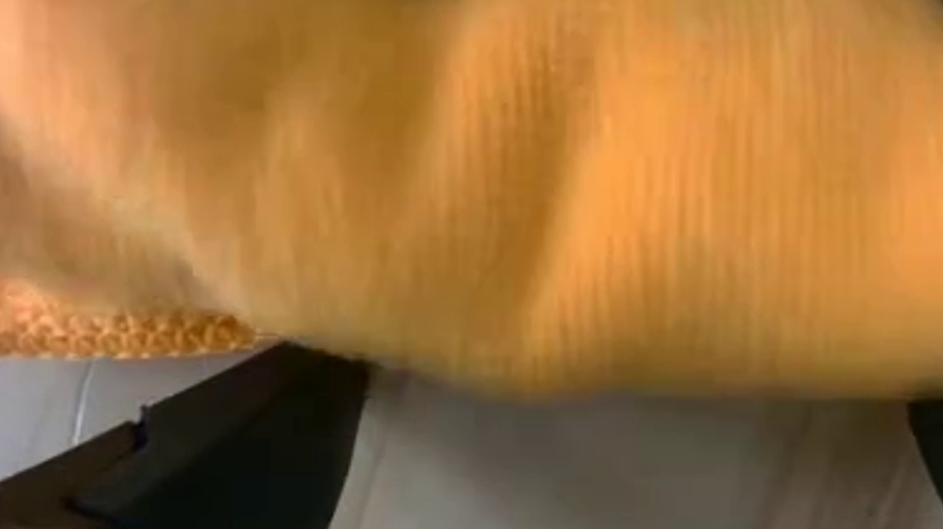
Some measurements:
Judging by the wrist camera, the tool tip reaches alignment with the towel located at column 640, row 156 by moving up.
